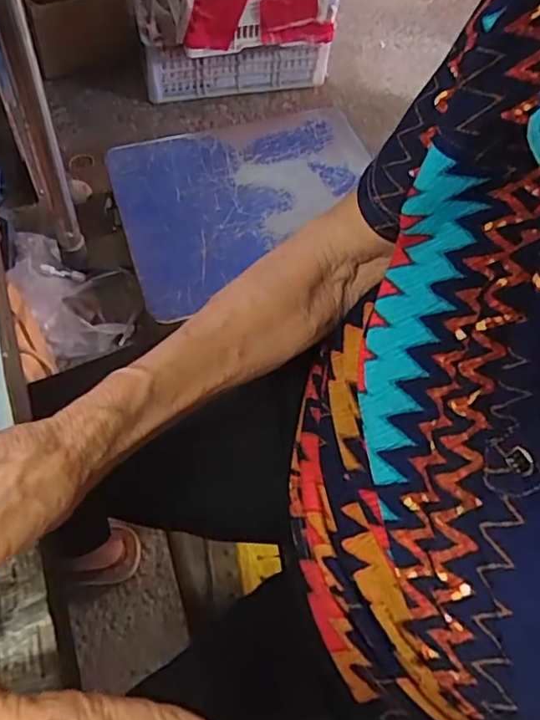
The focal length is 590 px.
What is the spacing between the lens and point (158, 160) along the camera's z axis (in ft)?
3.590

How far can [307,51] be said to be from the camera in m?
1.293

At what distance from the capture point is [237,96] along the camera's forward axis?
137.1 cm

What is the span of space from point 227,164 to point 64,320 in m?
0.426

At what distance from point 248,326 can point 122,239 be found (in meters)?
0.916

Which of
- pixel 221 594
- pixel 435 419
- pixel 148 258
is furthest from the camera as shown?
pixel 148 258

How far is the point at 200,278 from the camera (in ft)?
3.286

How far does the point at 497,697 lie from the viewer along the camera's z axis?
0.273 m

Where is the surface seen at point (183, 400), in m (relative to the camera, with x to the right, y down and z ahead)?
(-0.041, 0.016, 0.284)

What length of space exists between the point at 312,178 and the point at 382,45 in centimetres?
65.6

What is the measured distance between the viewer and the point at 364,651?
348 millimetres

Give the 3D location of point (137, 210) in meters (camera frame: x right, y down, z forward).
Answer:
(-0.244, -0.280, 1.049)

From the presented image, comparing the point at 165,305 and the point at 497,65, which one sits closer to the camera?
the point at 497,65

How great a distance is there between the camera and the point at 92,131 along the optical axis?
51.88 inches

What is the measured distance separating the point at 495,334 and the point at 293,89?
1318 mm

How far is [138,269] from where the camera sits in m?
0.989

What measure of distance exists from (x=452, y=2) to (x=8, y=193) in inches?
55.00

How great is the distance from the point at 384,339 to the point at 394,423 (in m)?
0.041

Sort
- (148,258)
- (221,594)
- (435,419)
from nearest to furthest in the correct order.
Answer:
1. (435,419)
2. (221,594)
3. (148,258)

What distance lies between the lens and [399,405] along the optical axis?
0.995 feet

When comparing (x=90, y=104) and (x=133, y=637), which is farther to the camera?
(x=90, y=104)

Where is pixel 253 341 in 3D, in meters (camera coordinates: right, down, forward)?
(-0.009, -0.013, 0.315)
